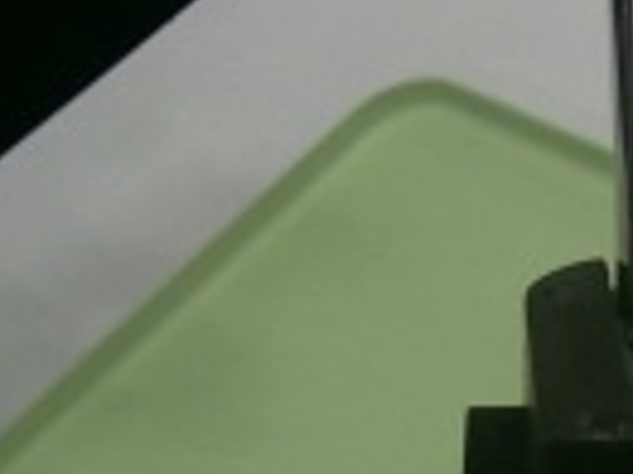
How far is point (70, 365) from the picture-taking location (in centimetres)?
46.6

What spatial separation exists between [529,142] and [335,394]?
0.412 feet

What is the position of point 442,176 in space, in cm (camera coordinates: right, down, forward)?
(5.2, -2.4, 42.6)

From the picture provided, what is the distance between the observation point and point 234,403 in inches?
15.79

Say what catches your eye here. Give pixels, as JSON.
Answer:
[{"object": "spoon", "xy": [620, 50]}]

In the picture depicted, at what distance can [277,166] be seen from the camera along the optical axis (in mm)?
489

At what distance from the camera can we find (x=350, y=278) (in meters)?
0.414

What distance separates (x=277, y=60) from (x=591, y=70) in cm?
17.6

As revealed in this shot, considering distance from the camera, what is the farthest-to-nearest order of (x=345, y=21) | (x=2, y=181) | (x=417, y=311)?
1. (x=2, y=181)
2. (x=345, y=21)
3. (x=417, y=311)

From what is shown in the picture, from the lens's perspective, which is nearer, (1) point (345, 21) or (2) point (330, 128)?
(2) point (330, 128)

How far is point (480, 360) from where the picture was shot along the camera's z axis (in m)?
0.357

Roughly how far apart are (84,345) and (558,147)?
217 millimetres

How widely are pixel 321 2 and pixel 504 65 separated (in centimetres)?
13.7

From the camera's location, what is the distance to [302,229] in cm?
44.8

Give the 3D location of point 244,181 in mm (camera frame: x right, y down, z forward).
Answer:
(-30, -25, 493)

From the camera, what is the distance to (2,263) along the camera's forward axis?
0.537 m

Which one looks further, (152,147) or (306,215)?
(152,147)

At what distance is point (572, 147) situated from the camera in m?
0.392
